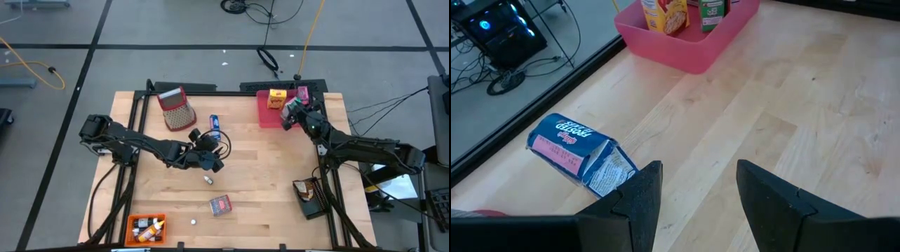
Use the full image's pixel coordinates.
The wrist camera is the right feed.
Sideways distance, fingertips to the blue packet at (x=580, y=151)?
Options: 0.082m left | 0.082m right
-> 0.082m left
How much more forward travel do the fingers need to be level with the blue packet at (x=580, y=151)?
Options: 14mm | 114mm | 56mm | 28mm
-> 56mm
